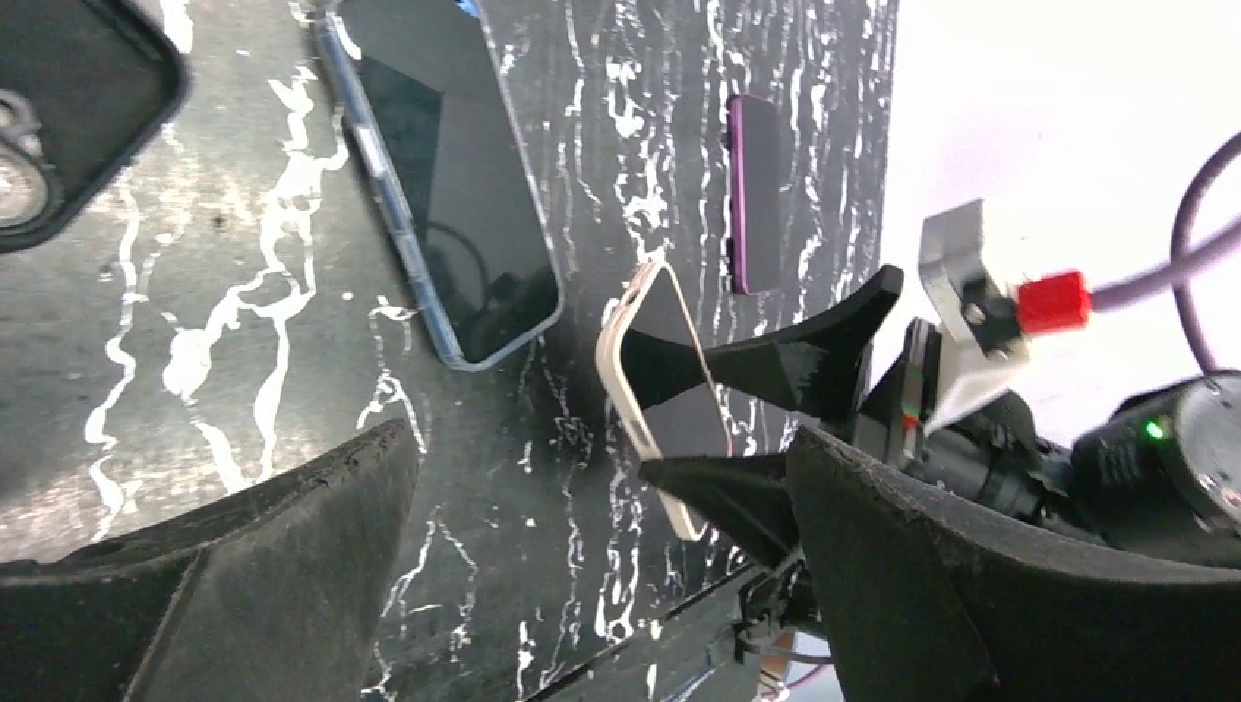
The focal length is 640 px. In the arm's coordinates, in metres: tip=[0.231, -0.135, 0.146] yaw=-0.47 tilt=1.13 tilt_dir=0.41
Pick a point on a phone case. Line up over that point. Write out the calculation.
Phone case: at (334, 43)
Going straight down, the gripper lands at: (310, 382)
Error right in the picture ≈ 0.009 m
Error up in the picture ≈ 0.118 m
Picture right, in the arm's axes = (cos(yaw), sin(yaw)) = (cos(-0.47), sin(-0.47)) = (0.892, -0.453)
Picture up, in the arm's axes = (-sin(yaw), cos(yaw)) = (0.453, 0.892)
Move = error right × picture right + error up × picture up = 0.009 × (0.892, -0.453) + 0.118 × (0.453, 0.892) = (0.061, 0.101) m
New position = tip + move = (0.231, -0.135) + (0.061, 0.101) = (0.292, -0.034) m
Distance to move = √(0.061² + 0.101²) = 0.118 m
Lined up before the move (within 0.02 m)? 0.118 ≥ 0.02, so no
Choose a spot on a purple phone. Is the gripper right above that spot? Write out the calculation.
Purple phone: at (751, 113)
Going straight down, the gripper lands at: (310, 382)
Error right in the picture ≈ 0.342 m
Error up in the picture ≈ 0.165 m
Picture right, in the arm's axes = (cos(yaw), sin(yaw)) = (cos(-0.47), sin(-0.47)) = (0.892, -0.453)
Picture up, in the arm's axes = (-sin(yaw), cos(yaw)) = (0.453, 0.892)
Move = error right × picture right + error up × picture up = 0.342 × (0.892, -0.453) + 0.165 × (0.453, 0.892) = (0.380, -0.008) m
New position = tip + move = (0.231, -0.135) + (0.380, -0.008) = (0.611, -0.143) m
Distance to move = √(0.380² + (-0.008)²) = 0.380 m
Lined up (within 0.02 m)? 0.380 ≥ 0.02, so no
